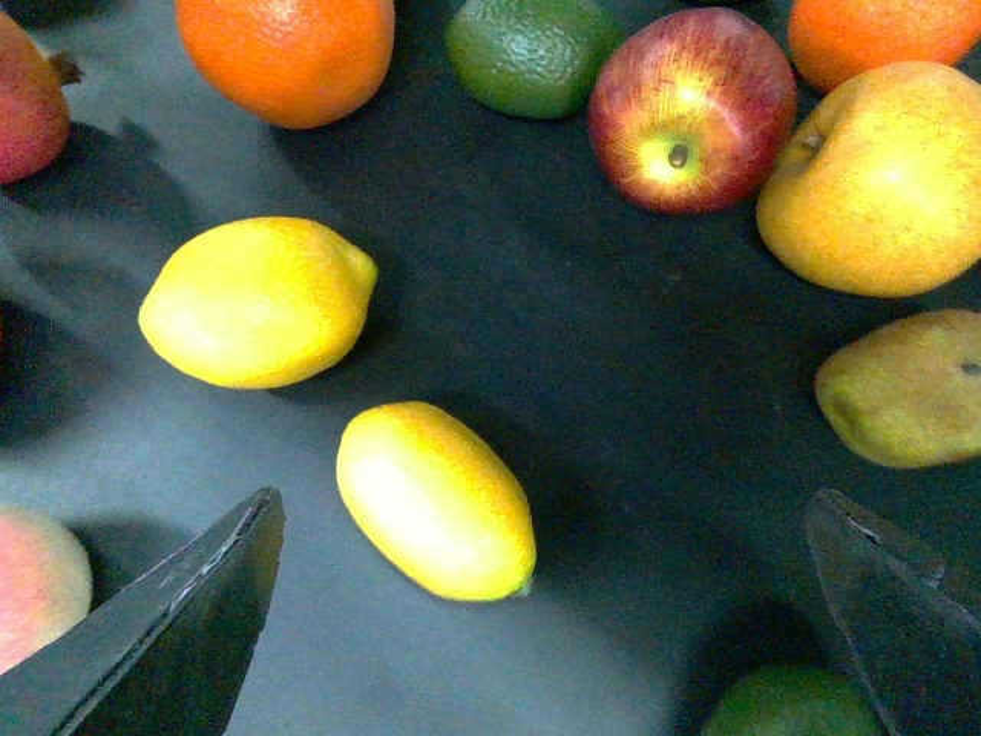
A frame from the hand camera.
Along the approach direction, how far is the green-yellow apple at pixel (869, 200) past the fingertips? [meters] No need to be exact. about 0.14 meters
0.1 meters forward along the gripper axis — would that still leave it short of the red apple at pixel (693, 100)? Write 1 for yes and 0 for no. 1
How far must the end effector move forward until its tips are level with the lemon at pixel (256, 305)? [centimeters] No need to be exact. about 12 centimeters
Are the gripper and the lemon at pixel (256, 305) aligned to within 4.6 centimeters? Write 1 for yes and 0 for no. 0
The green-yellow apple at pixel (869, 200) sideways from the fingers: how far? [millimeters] 127 millimeters to the right
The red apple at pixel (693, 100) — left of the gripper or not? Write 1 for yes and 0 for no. 0
